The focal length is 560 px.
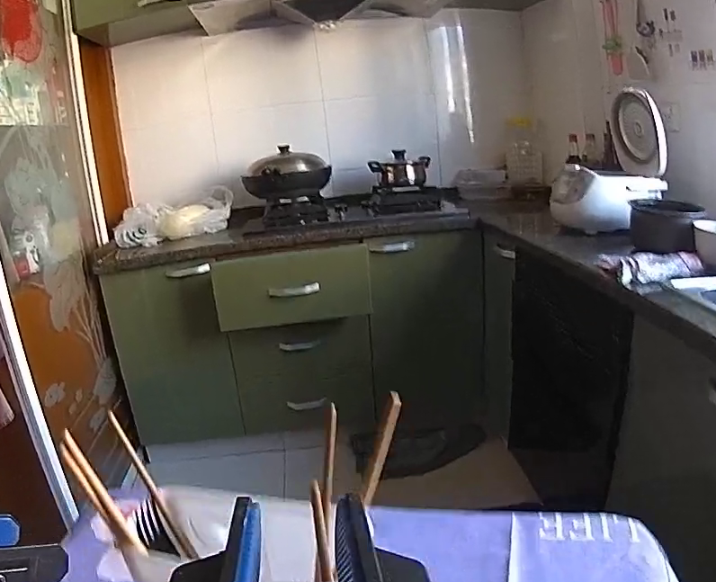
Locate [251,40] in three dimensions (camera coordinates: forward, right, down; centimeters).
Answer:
(206.6, -39.7, -103.4)

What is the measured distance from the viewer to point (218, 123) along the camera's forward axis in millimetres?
2131

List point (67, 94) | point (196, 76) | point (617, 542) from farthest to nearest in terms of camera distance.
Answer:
point (196, 76) → point (67, 94) → point (617, 542)

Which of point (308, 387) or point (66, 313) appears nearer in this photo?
point (66, 313)

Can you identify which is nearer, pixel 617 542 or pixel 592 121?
pixel 617 542

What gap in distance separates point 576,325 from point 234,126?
1554mm

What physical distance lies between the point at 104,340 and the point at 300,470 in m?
0.818

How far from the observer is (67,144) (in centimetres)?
160.8

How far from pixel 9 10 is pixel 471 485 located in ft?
6.632

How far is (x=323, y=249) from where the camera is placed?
64.99 inches

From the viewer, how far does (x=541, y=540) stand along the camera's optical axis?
0.459m

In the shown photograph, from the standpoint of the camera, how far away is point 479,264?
1.813 m

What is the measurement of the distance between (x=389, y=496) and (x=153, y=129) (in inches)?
65.85

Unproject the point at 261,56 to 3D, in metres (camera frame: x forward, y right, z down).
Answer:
(2.087, -0.360, -0.964)

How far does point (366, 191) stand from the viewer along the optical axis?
2.273 meters

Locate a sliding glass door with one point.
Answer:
[24, 221]

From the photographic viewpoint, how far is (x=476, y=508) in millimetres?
1554

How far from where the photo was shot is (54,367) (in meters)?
1.338
